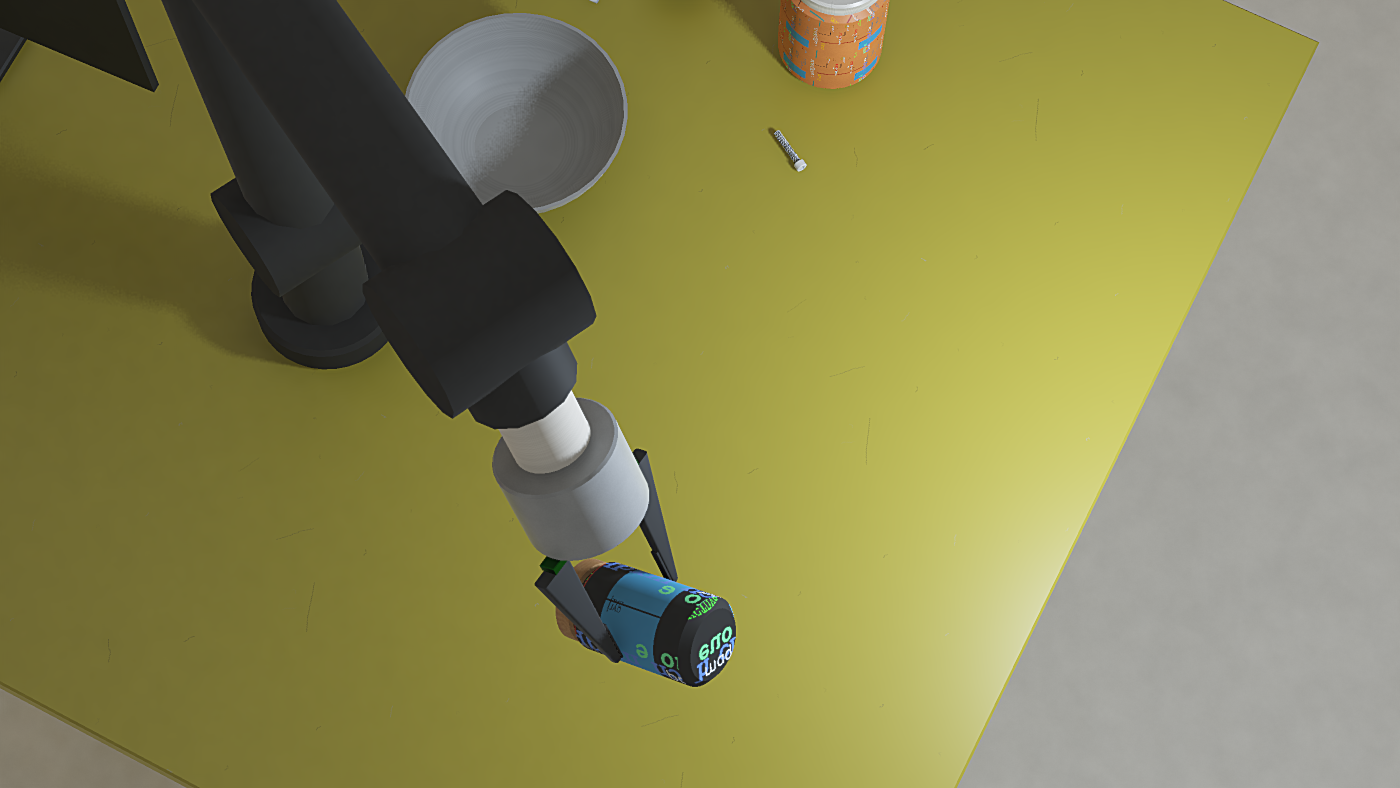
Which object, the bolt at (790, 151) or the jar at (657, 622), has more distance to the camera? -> The bolt.
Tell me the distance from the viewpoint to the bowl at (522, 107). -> 212 cm.
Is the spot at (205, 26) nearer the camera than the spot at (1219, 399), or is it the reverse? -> The spot at (205, 26).
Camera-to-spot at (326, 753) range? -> 193 cm.
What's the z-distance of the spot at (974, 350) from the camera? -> 205 cm.
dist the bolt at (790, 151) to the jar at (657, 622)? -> 61 cm.
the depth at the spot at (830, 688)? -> 195 cm.
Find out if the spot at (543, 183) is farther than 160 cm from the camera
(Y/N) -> Y.
